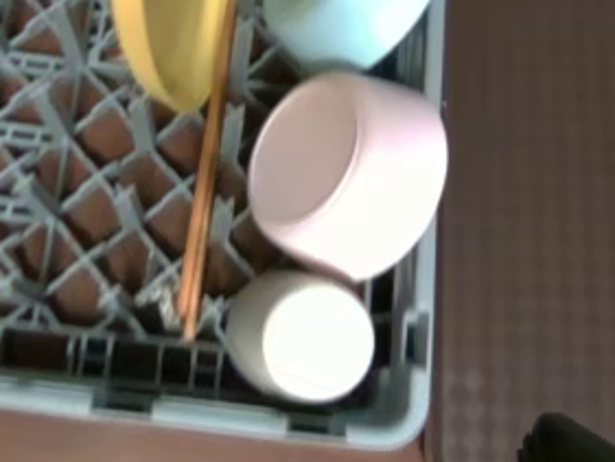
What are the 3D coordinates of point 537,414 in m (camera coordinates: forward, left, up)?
(0.471, -0.143, -0.115)

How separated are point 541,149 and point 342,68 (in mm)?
175

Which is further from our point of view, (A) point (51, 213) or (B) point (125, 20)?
(A) point (51, 213)

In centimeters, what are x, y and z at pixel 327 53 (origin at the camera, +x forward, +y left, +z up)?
(40.4, -1.0, 10.1)

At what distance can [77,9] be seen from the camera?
46.5cm

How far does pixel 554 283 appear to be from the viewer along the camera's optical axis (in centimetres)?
49.0

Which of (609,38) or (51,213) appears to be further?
(609,38)

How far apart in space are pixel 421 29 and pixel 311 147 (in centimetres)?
10.2

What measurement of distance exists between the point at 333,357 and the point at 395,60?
0.198 metres

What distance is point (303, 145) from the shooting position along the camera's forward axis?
1.266ft

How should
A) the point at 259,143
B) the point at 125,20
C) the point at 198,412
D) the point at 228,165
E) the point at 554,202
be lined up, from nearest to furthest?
the point at 125,20 < the point at 198,412 < the point at 259,143 < the point at 228,165 < the point at 554,202

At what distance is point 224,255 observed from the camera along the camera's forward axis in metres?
0.452

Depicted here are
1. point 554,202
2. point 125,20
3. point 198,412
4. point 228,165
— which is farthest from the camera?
point 554,202

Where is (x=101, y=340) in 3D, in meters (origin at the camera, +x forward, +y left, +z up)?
(0.425, 0.126, -0.066)

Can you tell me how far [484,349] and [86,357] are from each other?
0.251m

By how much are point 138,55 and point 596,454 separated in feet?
0.952

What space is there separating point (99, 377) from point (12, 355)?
5.5cm

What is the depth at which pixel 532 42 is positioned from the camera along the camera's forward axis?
0.522 metres

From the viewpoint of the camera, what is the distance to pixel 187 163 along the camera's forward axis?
1.508 feet

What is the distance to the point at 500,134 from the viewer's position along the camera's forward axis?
0.504m

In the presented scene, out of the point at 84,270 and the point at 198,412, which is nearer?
the point at 198,412

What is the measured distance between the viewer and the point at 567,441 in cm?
8.9

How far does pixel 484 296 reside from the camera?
0.480 metres
